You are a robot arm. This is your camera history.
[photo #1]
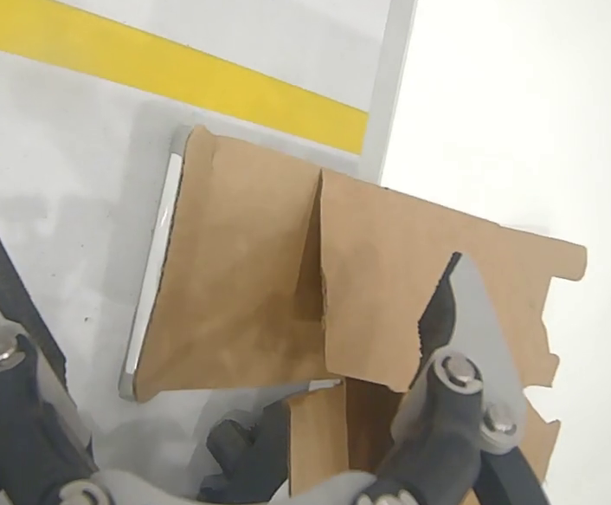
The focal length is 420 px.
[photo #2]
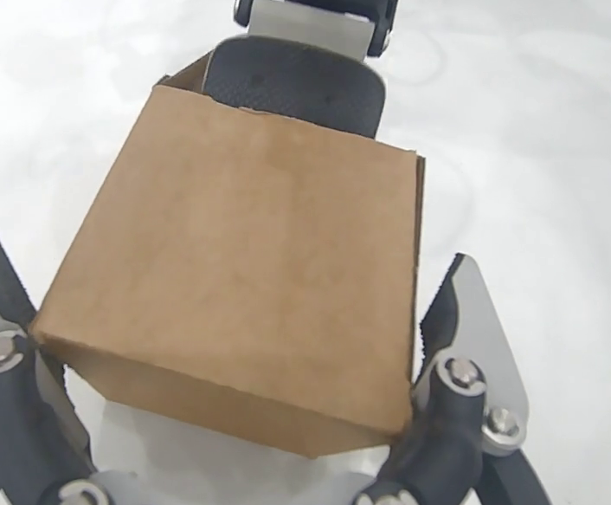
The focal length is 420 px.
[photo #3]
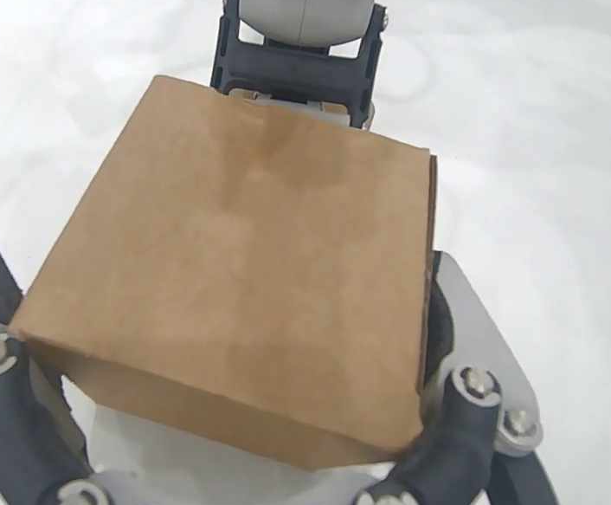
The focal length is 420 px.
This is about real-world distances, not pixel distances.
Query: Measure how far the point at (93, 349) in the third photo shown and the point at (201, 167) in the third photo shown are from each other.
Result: 48 millimetres
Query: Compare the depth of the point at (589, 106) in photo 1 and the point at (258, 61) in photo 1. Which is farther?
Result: the point at (258, 61) in photo 1
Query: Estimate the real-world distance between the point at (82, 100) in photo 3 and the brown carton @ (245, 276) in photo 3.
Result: 179 millimetres
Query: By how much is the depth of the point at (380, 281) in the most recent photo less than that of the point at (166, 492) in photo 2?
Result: 41 millimetres
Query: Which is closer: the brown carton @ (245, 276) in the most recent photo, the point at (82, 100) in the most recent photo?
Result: the brown carton @ (245, 276) in the most recent photo
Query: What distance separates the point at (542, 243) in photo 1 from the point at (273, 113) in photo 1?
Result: 681 millimetres
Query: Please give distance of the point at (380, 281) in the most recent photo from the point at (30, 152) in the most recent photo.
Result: 181 millimetres
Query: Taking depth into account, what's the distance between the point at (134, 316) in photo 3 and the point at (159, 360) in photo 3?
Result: 10 millimetres
